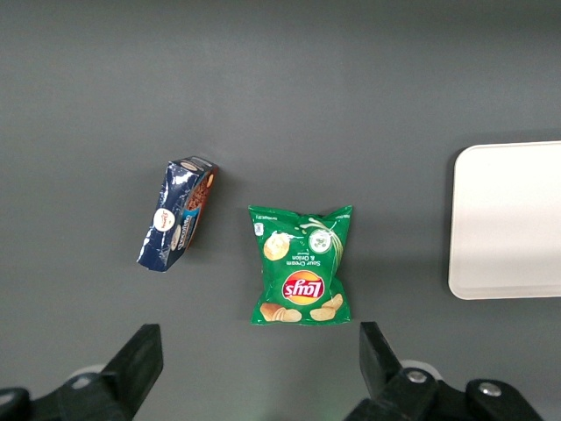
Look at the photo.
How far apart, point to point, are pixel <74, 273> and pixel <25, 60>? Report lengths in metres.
0.343

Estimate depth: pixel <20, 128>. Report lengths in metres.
0.533

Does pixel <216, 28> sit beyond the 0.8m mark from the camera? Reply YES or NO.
NO.

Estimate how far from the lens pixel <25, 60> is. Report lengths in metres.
0.512

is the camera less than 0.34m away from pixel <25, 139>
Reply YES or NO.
NO.

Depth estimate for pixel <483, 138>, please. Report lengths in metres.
0.530

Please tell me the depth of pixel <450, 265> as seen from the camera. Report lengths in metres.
0.570

